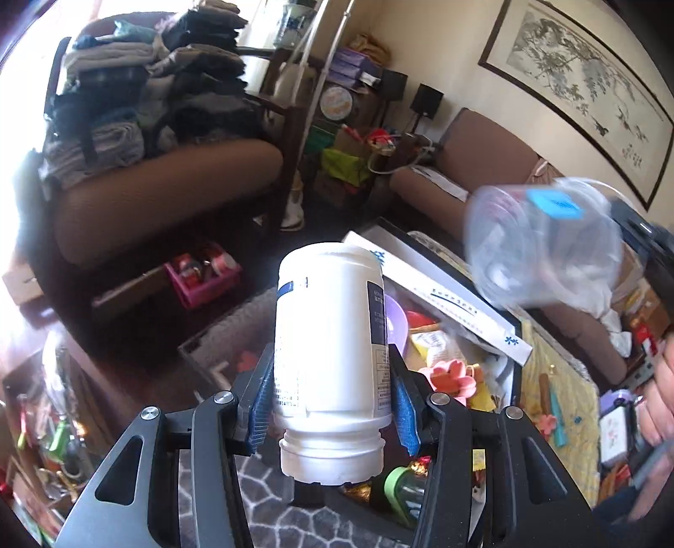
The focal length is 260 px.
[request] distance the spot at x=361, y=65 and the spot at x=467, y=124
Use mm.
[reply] 805
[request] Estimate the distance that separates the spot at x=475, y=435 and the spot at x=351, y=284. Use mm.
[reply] 70
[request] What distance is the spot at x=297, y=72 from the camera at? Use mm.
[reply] 764
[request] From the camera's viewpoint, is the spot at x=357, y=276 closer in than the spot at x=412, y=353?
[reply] yes
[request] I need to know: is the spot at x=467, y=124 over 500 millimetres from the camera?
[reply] yes
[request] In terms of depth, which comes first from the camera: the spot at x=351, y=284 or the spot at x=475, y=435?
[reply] spot at x=475, y=435
